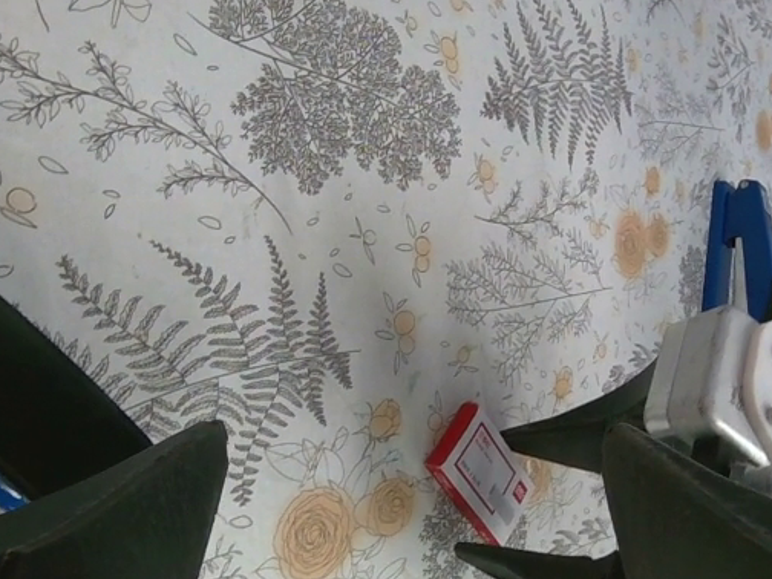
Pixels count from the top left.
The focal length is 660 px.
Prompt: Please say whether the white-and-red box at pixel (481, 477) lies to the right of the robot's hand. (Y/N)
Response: Y.

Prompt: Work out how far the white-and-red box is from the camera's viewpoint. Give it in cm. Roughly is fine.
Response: 33

